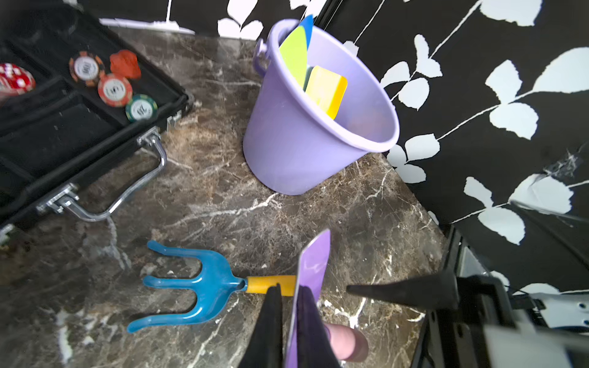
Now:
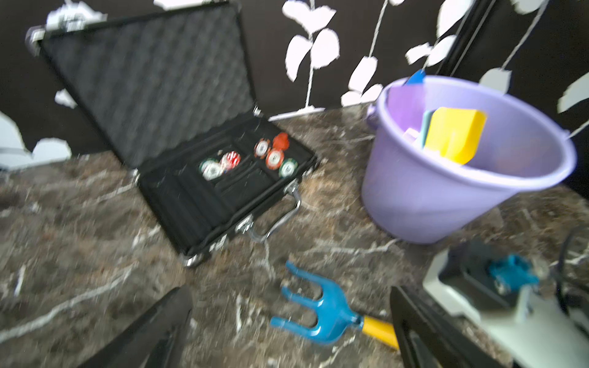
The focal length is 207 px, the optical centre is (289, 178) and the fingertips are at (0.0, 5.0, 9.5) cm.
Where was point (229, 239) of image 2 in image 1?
[24, 228]
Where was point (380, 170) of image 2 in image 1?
[267, 119]
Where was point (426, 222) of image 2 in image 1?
[303, 176]
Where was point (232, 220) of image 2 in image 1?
[29, 196]
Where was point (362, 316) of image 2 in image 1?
[245, 279]
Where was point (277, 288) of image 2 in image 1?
[135, 279]
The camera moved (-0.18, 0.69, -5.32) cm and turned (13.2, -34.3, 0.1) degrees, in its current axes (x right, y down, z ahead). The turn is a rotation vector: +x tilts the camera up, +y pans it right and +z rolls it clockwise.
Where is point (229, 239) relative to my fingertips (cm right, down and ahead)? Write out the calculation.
Same point in image 1: (24, 228)
Lens distortion: small, but non-square pixels can throw off triangulation
Estimated depth ≈ 31.8 cm
Right of the camera ≈ -9.2 cm
Down from the camera ≈ 8.7 cm
From the fingertips = (right, down, depth) - fingertips = (-9.2, 8.7, 31.8) - (0.0, 5.0, 9.5) = (-9.2, 3.7, 22.3) cm
Between the fingers? no
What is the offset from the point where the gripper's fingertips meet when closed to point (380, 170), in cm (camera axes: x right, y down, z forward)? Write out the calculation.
Same point in image 1: (267, 119)
Lens distortion: small
With the camera's turn undone = (267, 119) rotated by (-13.2, 34.3, -0.1) degrees = (399, 165)
Parallax in x = 399 - 380 = 19 px
Pixels from centre = 399 - 289 = 110 px
Depth = (focal length × move right - pixels from centre × move ahead) / parallax = (207 × (-0.18) - 110 × (-5.32)) / 19 = (-37.26 - (-585.2)) / 19 = 547.94 / 19 = 28.8 cm
Right of the camera = (x - centre x) × depth / focal length = (380 - 289) × 28.8 / 207 = 12.7 cm
Down from the camera = (y - centre y) × depth / focal length = (170 - 178) × 28.8 / 207 = -1.1 cm
From the fingertips = (right, down, depth) - fingertips = (12.7, -1.1, 28.8) - (0.0, 5.0, 9.5) = (12.7, -6.1, 19.3) cm
Between the fingers? no
